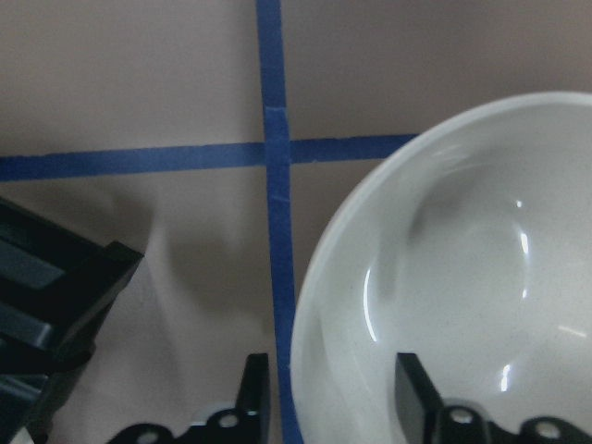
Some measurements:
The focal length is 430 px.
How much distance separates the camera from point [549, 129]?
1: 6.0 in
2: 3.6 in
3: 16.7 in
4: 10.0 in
1
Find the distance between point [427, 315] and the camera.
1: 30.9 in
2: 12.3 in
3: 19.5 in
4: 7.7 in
4
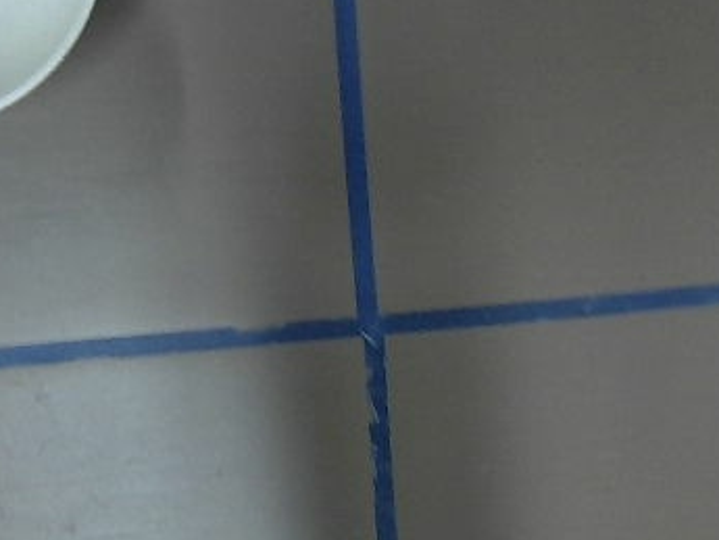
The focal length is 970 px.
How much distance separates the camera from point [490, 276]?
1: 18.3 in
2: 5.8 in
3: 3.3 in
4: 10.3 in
1
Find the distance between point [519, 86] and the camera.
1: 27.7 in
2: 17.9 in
2
